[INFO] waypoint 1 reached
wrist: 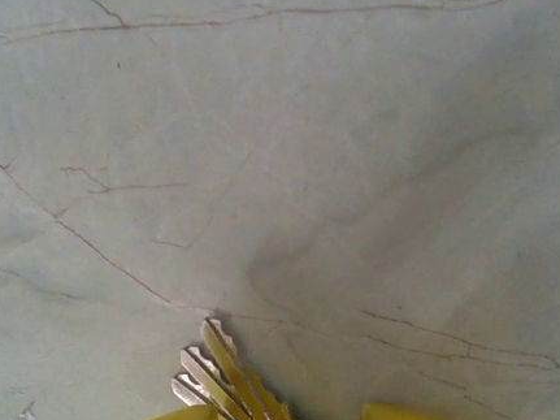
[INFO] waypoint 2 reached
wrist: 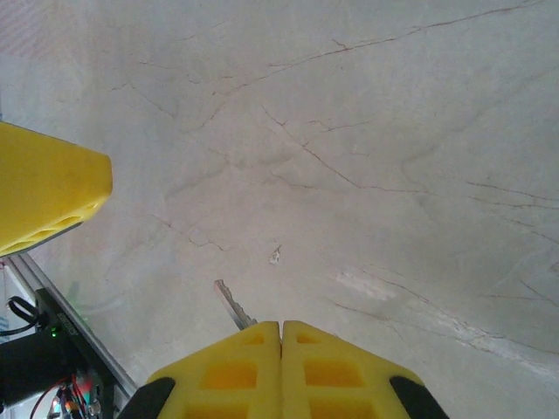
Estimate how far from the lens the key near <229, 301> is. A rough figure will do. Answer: 18cm
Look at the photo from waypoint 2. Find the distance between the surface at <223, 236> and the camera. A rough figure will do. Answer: 18cm
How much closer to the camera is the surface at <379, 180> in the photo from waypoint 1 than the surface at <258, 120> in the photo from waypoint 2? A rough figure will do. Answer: 8cm
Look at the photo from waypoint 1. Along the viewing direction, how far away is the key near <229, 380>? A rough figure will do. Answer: 10cm
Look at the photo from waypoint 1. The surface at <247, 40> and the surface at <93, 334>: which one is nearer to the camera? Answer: the surface at <247, 40>
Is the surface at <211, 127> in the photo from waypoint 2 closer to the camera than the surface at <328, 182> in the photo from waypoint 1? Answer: nope
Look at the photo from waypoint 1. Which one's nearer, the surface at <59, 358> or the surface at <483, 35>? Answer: the surface at <483, 35>
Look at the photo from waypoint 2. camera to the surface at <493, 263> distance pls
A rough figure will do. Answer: 10cm
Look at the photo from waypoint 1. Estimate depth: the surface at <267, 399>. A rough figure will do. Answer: 9cm
